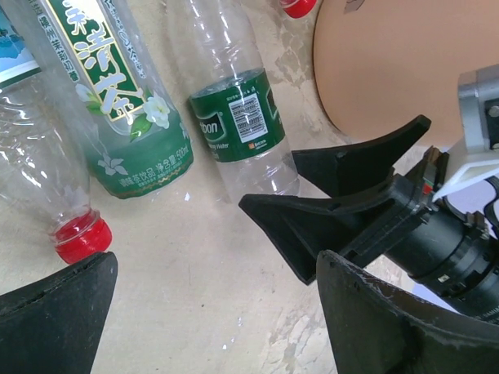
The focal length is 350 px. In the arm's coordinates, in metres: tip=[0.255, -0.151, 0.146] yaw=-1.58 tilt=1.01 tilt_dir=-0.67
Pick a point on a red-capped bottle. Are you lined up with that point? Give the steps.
Red-capped bottle: at (77, 238)
Where the gripper would land, going straight down: (110, 225)
Gap right in the picture ≈ -0.021 m
Gap up in the picture ≈ -0.005 m
Picture right, in the arm's axes = (cos(yaw), sin(yaw)) = (cos(-1.58), sin(-1.58)) = (-0.009, -1.000)
Picture up, in the arm's axes = (-sin(yaw), cos(yaw)) = (1.000, -0.009)
Move = gap right × picture right + gap up × picture up = -0.021 × (-0.009, -1.000) + (-0.005) × (1.000, -0.009) = (-0.005, 0.021) m
New position = tip + move = (0.255, -0.151) + (-0.005, 0.021) = (0.250, -0.130) m
Distance to move = √((-0.005)² + 0.021²) = 0.022 m
Lined up (within 0.02 m)? 0.022 ≥ 0.02, so no
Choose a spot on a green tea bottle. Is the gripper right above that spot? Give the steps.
Green tea bottle: at (126, 98)
Where the gripper would land, going straight down: (110, 225)
Gap right in the picture ≈ 0.000 m
Gap up in the picture ≈ 0.073 m
Picture right, in the arm's axes = (cos(yaw), sin(yaw)) = (cos(-1.58), sin(-1.58)) = (-0.009, -1.000)
Picture up, in the arm's axes = (-sin(yaw), cos(yaw)) = (1.000, -0.009)
Move = gap right × picture right + gap up × picture up = 0.000 × (-0.009, -1.000) + 0.073 × (1.000, -0.009) = (0.073, -0.001) m
New position = tip + move = (0.255, -0.151) + (0.073, -0.001) = (0.328, -0.152) m
Distance to move = √(0.073² + (-0.001)²) = 0.073 m
Lined up (within 0.02 m)? 0.073 ≥ 0.02, so no
